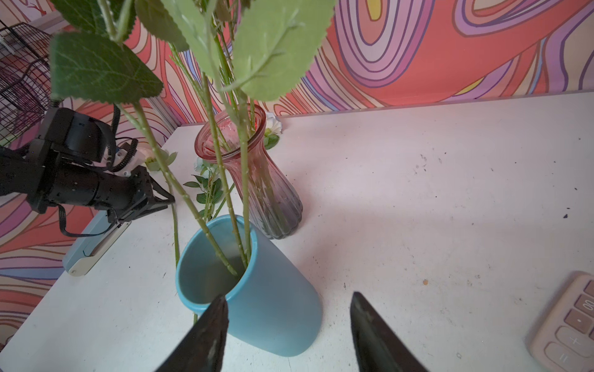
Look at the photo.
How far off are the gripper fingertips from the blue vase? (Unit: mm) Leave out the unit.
91
